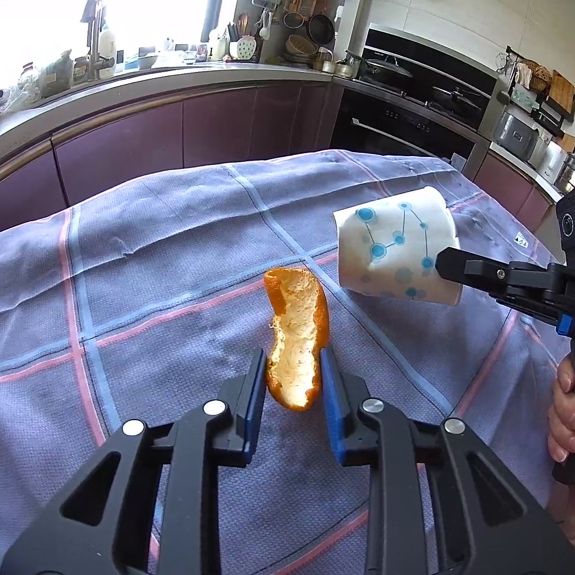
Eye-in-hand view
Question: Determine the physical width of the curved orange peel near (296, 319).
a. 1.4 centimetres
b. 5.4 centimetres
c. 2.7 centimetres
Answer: c

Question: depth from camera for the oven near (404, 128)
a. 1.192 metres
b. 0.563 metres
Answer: a

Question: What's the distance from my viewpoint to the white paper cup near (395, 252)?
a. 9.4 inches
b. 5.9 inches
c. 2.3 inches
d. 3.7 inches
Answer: b

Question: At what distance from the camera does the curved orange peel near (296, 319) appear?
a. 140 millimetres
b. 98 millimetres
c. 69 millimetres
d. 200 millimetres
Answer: a

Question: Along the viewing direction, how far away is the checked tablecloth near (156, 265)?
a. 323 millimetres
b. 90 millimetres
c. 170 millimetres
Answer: c

